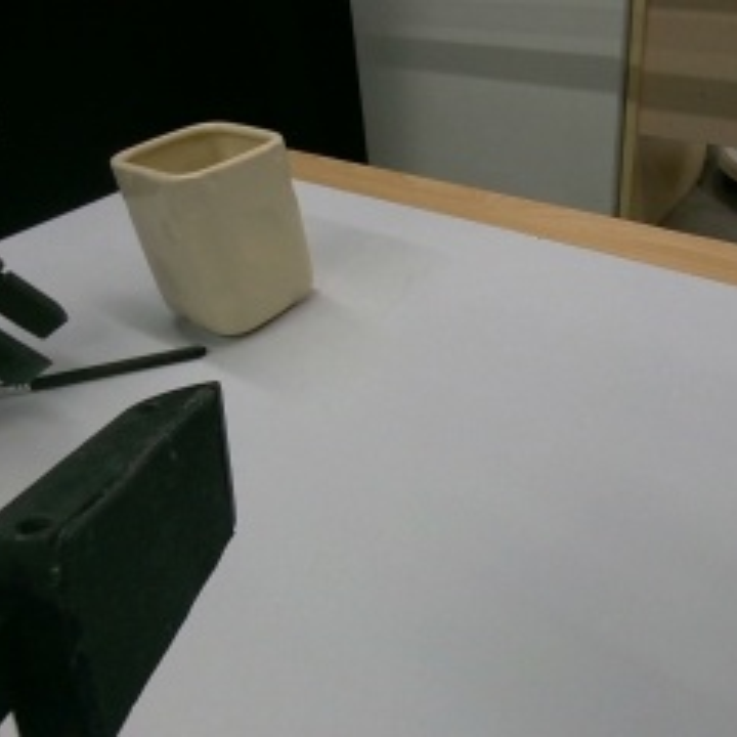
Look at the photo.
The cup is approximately 0.096 metres in width.
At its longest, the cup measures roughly 0.135 metres.
